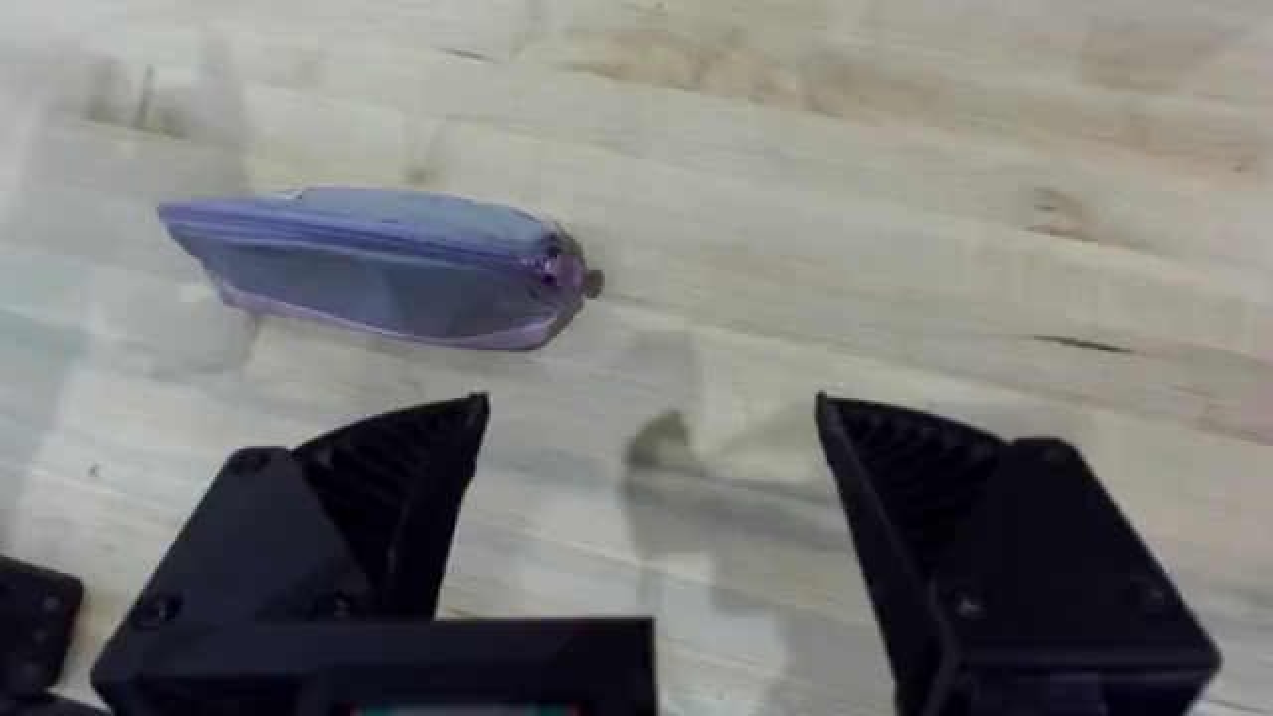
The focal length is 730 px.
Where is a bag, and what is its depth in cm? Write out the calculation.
Location: (426, 267)
Edge pixels: (167, 227), (583, 291)
Span in the image = √((583 - 167)² + (291 - 227)²) = 421 px
Actual span ≈ 22.1 cm
Depth = focal length · actual span / span in the image = 730 · 22.1 / 421 = 38.3 cm
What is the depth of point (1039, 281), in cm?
41.5
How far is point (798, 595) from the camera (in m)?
0.413
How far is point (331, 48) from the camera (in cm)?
47.5
